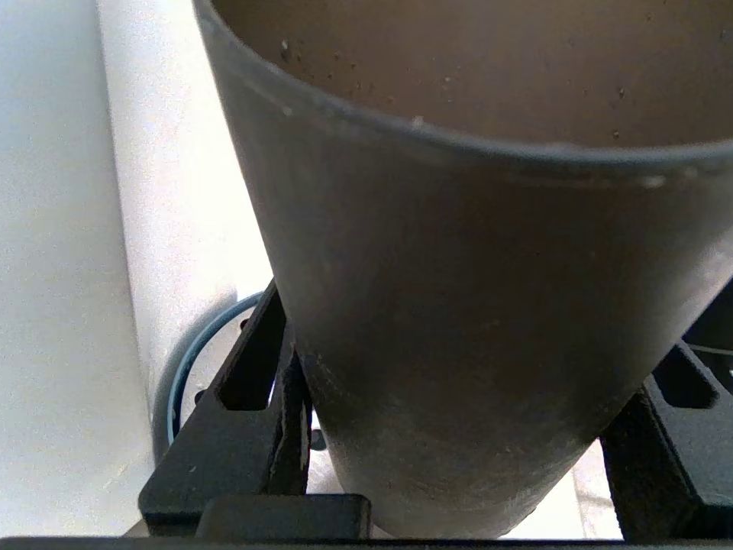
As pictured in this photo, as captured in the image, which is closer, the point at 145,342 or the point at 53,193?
the point at 53,193

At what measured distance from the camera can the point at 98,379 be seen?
0.423 ft

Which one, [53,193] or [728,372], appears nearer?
[53,193]

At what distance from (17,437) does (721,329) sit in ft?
1.40

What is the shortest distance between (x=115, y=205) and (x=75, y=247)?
1.2 centimetres

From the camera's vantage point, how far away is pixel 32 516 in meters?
0.14

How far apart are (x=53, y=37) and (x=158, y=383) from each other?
0.378 feet

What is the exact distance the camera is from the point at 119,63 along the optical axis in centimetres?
9.9

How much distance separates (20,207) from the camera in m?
0.09

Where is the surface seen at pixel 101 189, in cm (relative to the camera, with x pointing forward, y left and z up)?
(10.3, 5.3, 1.7)

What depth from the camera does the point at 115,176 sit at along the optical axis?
106 mm

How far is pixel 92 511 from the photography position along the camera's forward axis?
0.16m

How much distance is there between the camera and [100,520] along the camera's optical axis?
0.534 feet

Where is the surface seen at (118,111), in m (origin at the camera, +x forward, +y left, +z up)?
(0.103, 0.049, 0.032)

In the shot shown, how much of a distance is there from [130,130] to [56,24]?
2.6 cm

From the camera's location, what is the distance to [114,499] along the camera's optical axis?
6.47 inches

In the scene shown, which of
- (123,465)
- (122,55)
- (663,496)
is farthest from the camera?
(123,465)

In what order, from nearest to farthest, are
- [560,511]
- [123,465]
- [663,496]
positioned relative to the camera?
[663,496] < [123,465] < [560,511]

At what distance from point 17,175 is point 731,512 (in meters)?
0.12

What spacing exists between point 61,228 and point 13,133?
0.02 meters

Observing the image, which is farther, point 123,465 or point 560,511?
point 560,511

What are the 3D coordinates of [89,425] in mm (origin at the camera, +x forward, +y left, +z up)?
(135, 72, -40)

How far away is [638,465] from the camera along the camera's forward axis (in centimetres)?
8.7
